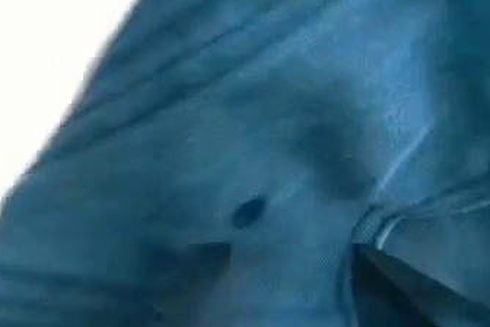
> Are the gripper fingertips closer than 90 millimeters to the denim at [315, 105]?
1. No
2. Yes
2
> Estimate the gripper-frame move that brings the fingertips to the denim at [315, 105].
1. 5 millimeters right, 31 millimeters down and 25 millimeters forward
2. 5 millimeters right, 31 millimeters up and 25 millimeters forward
2
